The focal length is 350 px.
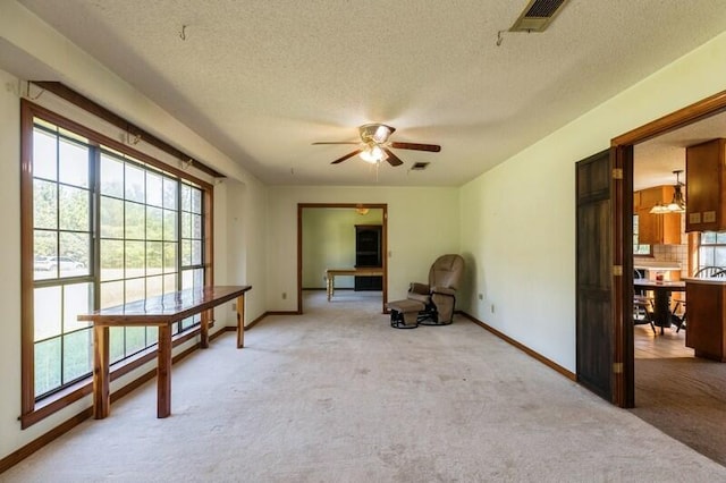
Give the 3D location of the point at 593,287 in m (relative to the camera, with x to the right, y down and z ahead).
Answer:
(1.90, 0.38, 2.85)

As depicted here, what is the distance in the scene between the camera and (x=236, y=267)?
508cm

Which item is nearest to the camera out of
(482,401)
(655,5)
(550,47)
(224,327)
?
(655,5)

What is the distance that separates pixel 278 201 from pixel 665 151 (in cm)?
555

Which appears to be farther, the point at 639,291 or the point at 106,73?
the point at 639,291

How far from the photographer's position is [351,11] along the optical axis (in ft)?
5.40

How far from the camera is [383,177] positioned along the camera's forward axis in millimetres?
5527

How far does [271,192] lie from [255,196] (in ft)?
2.50

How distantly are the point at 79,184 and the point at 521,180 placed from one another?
4.27m

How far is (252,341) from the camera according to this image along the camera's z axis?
4441 millimetres

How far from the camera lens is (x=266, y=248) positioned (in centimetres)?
618

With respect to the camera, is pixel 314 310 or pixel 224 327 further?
pixel 314 310

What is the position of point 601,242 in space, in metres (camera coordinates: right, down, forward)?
(1.90, 0.00, 2.76)

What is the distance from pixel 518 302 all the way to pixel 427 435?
2.54m

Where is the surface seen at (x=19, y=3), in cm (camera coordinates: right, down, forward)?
(-160, -111, 162)

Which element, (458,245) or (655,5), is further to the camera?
(458,245)

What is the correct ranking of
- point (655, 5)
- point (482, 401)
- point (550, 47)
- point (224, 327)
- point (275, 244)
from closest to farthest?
point (655, 5) < point (550, 47) < point (482, 401) < point (224, 327) < point (275, 244)

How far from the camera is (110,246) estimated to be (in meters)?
2.87

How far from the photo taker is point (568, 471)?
1.86m

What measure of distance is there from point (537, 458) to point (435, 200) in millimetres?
4853

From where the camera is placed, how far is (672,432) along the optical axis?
226 centimetres

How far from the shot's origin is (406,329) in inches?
201

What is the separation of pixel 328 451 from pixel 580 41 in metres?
2.72
